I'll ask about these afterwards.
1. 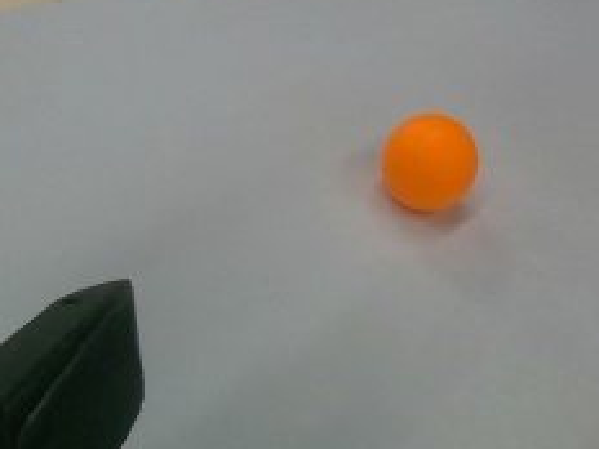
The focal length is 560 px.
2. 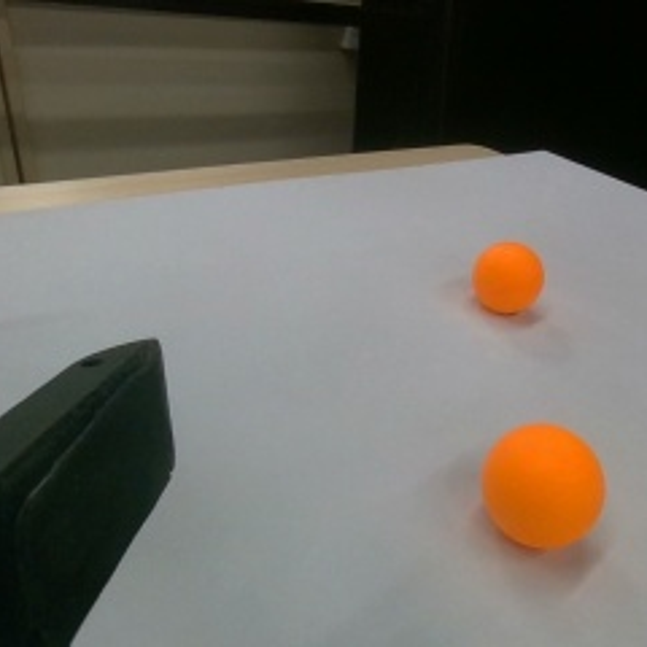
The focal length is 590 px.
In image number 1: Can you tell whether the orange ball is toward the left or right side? Right.
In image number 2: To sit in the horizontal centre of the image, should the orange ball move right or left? Left.
